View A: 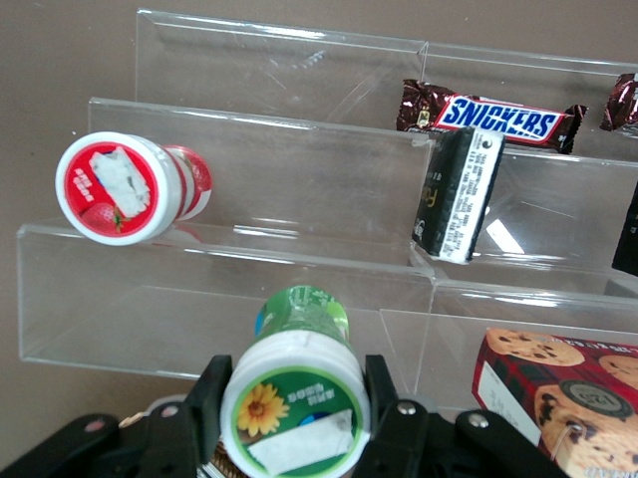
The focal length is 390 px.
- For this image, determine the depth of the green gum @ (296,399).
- 0.131 m
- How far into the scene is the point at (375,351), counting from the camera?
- 0.223 m
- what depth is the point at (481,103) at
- 0.292 m
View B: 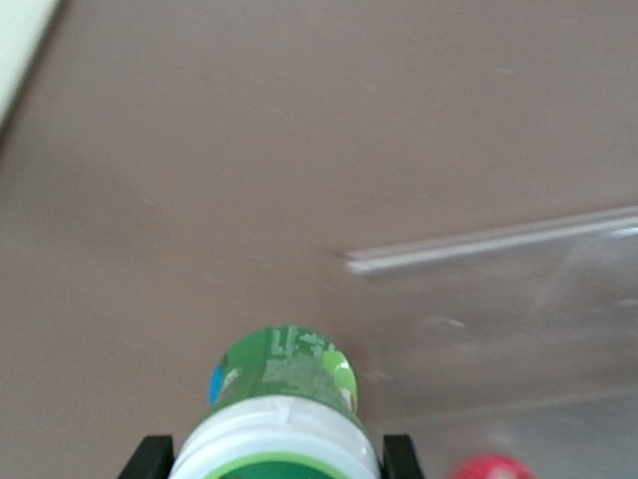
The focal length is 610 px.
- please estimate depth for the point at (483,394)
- 0.432 m
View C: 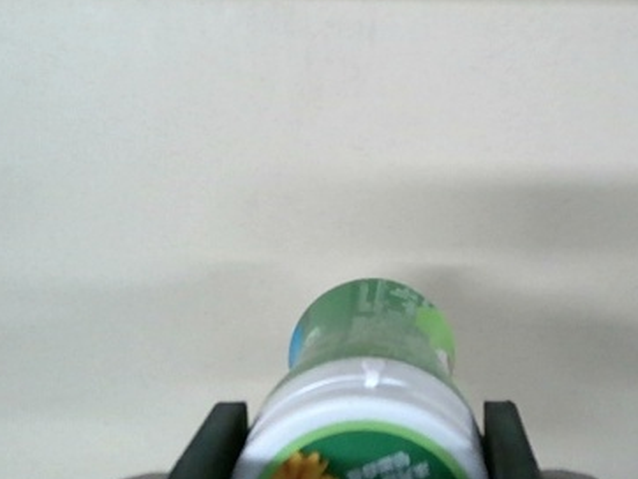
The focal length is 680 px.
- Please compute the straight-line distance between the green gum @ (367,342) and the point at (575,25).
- 0.166 m
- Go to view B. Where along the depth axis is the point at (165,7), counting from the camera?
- 0.384 m
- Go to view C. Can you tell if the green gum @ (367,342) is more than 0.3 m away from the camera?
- Nope
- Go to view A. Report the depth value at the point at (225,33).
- 0.328 m
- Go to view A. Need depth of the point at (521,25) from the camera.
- 0.327 m
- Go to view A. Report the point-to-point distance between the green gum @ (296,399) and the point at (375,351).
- 0.101 m
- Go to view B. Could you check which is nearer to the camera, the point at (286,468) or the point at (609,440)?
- The point at (286,468)
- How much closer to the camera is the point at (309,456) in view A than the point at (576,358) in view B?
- 0.290 m
